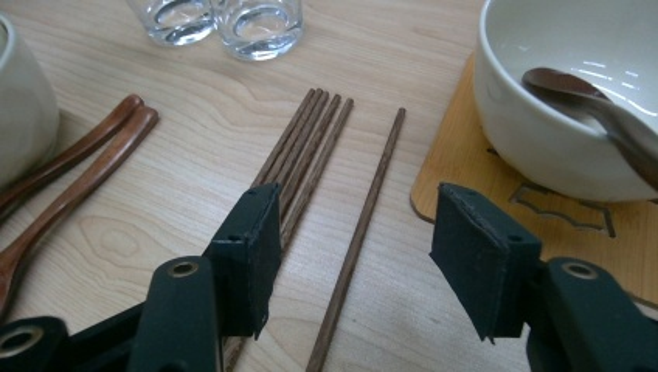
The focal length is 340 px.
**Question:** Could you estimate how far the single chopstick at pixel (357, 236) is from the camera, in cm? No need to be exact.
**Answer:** 17 cm

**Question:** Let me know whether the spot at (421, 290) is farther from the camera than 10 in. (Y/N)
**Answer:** N

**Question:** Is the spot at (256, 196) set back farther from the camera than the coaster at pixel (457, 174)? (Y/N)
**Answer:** N

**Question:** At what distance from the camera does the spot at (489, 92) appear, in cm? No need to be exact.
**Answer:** 14 cm

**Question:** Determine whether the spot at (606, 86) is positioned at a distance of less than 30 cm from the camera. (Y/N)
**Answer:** Y

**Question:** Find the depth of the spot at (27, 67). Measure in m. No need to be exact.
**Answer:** 0.18 m

